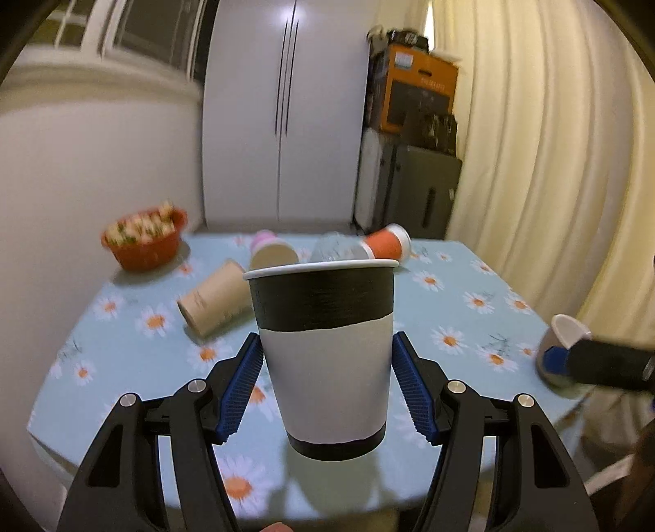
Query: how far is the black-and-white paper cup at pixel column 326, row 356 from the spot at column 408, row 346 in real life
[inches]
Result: 1.5 inches
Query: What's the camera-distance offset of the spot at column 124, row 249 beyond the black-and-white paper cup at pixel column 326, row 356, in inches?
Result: 8.7 inches
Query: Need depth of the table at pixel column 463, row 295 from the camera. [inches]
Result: 15.8 inches
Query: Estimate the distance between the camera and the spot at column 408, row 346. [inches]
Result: 4.0 inches
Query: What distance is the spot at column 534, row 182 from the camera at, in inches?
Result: 27.2 inches
